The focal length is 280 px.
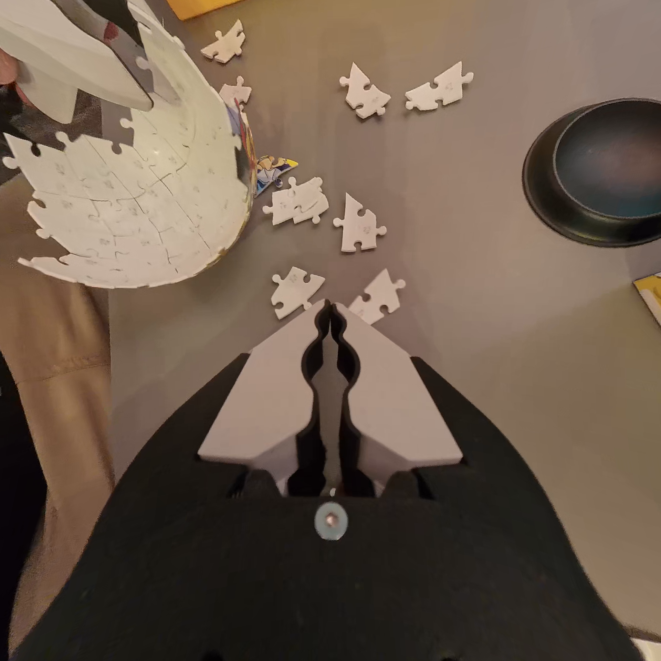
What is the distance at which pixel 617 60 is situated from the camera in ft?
0.56

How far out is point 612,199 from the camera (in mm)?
150

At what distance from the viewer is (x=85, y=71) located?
0.13 metres

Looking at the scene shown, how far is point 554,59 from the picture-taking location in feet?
0.59

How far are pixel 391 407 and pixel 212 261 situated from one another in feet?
0.44

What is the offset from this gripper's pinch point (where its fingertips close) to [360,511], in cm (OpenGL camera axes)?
(0.5, -4.8, 10.2)

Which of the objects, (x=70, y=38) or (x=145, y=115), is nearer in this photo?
(x=70, y=38)

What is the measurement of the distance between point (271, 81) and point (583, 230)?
0.24 m

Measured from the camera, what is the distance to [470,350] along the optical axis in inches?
6.48

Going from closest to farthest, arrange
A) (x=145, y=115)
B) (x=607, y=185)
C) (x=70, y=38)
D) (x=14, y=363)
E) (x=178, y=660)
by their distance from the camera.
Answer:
(x=178, y=660) → (x=70, y=38) → (x=607, y=185) → (x=145, y=115) → (x=14, y=363)

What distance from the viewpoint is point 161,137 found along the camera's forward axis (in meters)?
0.18

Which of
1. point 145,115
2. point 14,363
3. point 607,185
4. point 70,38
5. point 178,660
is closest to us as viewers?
point 178,660

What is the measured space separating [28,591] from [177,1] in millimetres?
479

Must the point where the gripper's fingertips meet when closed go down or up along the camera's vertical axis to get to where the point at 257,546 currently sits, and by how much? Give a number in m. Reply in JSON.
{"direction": "down", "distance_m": 0.051}

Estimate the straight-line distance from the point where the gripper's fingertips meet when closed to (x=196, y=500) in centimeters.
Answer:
11.2

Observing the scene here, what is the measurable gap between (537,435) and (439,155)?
0.598ft

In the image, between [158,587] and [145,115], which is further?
[145,115]

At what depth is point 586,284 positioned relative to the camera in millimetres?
158

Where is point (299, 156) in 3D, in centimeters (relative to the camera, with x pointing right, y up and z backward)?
(-2.3, 12.9, -20.6)

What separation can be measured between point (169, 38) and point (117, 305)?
0.17m

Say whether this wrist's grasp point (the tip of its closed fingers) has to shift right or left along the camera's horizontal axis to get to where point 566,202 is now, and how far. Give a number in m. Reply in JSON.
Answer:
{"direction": "right", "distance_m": 0.132}

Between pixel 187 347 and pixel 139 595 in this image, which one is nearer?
pixel 139 595

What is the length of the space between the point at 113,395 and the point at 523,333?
280mm

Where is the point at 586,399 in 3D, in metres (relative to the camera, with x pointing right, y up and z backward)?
(0.138, -0.037, -0.150)

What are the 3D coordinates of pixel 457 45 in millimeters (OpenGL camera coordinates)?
(89, 200, -194)

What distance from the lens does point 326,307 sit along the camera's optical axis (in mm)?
126

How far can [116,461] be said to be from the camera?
197mm
